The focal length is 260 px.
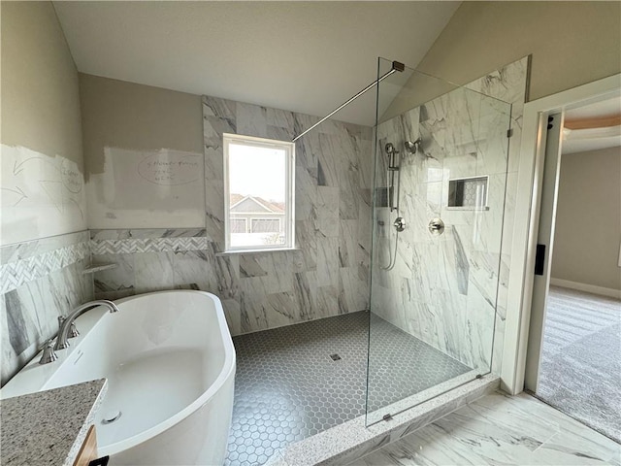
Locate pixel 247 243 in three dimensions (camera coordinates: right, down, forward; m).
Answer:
(-0.69, 0.11, 2.81)

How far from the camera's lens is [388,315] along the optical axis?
2.88 metres

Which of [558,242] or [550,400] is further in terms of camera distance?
[558,242]

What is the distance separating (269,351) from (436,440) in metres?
1.43

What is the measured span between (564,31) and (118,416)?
351 centimetres

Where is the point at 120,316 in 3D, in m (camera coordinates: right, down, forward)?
(-1.51, 0.67, 2.03)

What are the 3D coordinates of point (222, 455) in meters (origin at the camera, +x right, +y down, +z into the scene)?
(-0.41, 1.05, 1.20)

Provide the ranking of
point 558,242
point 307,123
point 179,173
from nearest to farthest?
1. point 179,173
2. point 307,123
3. point 558,242

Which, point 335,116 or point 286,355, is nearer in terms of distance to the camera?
point 286,355

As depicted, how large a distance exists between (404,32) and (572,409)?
10.1ft

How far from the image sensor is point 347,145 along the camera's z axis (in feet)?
10.2

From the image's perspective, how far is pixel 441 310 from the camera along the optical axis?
2.37 m

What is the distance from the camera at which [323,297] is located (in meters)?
3.14

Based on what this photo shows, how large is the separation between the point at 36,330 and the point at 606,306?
5.93m

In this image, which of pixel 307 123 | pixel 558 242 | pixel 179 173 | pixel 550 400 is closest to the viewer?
pixel 550 400

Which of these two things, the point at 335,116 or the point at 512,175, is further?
the point at 335,116

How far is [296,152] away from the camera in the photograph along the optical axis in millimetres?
2865

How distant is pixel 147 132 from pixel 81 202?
30.7 inches

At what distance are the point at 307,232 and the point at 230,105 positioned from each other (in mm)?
1532

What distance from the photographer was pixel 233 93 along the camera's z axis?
2.44 meters

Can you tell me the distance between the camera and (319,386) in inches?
75.9

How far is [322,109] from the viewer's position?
9.25 ft

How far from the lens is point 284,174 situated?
9.59 ft
